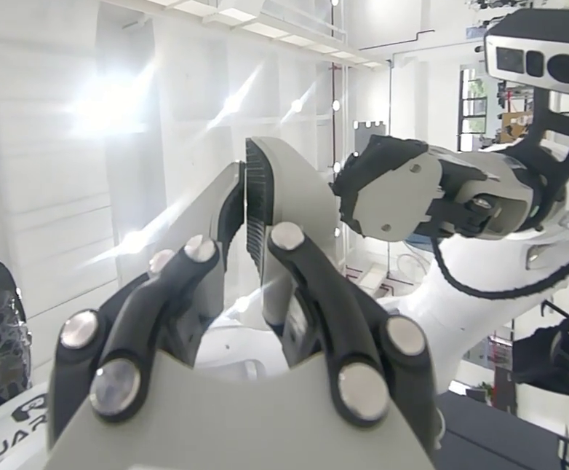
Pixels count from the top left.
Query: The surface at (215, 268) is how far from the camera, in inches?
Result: 3.4
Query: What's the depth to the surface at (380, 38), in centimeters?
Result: 657.5
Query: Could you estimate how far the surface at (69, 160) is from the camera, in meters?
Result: 3.992
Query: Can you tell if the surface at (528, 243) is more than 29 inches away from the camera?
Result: No
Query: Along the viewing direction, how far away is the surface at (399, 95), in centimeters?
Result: 697.4
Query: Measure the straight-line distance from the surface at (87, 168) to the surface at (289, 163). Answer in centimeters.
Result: 504.1
